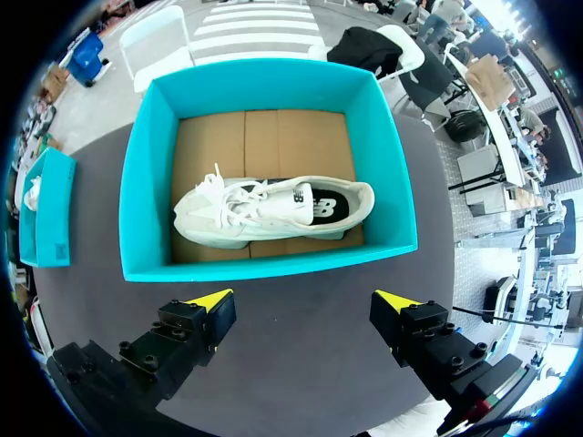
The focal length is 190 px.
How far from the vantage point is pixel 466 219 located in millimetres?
1453

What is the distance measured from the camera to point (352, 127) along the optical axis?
34.6 centimetres

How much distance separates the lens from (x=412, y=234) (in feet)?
0.74

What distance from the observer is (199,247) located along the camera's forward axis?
0.958 feet

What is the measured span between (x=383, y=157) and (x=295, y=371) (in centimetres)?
43.0

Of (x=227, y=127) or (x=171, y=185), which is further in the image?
(x=227, y=127)

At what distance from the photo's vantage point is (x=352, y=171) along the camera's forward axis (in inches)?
14.13

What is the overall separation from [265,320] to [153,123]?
382mm

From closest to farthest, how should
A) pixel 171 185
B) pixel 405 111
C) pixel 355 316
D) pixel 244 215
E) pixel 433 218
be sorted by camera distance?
pixel 244 215 → pixel 171 185 → pixel 355 316 → pixel 433 218 → pixel 405 111

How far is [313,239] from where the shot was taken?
0.33 m

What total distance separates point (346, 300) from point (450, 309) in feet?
1.24

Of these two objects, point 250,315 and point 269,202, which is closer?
point 269,202

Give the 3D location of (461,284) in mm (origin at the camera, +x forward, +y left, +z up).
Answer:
(1372, -1575, -607)

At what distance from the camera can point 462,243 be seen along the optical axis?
1266 millimetres

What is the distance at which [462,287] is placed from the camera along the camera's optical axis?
1377mm

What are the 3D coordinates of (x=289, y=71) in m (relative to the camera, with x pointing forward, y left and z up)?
(0.233, 0.024, 0.242)

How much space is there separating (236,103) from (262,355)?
0.48 meters

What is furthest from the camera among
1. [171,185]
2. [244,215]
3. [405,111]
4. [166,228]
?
[405,111]

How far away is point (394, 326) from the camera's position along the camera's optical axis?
0.263 feet

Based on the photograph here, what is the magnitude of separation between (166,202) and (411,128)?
0.60 metres

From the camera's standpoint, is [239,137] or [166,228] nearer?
[166,228]

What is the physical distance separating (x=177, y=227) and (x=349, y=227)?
0.801 feet

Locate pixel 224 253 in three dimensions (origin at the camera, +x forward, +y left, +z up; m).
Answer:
(0.301, 0.134, -0.050)
